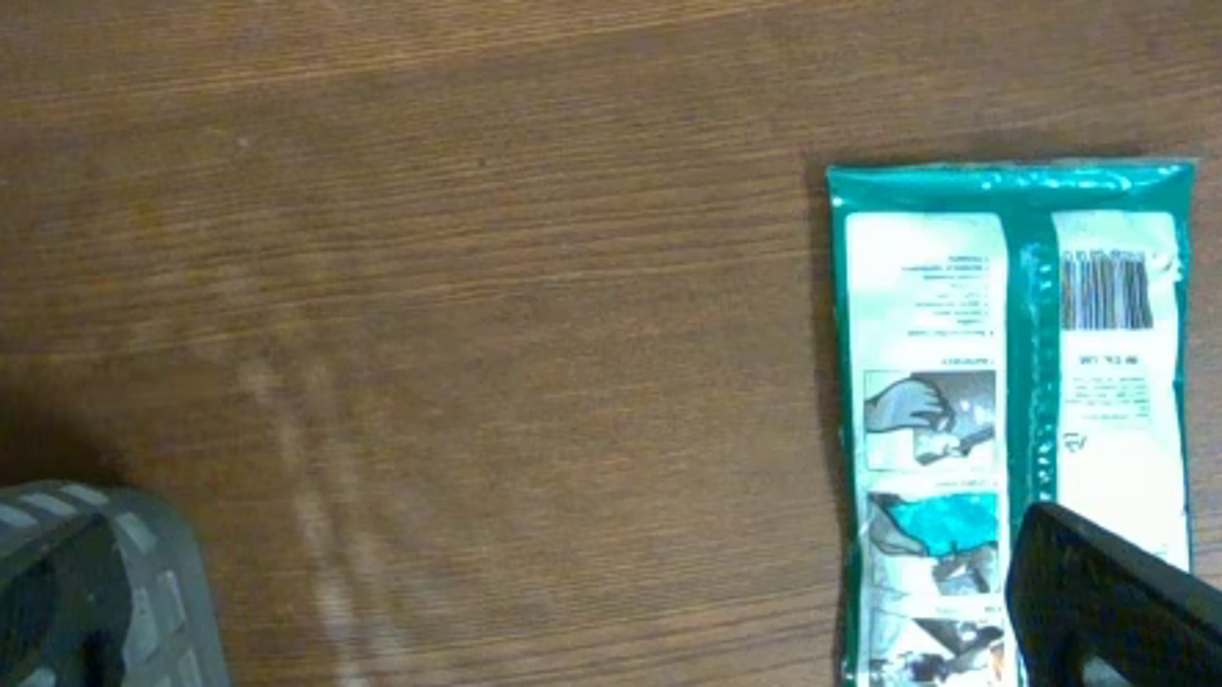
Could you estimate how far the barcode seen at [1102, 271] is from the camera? Estimated at 347 millimetres.
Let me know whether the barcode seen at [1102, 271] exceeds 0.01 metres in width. yes
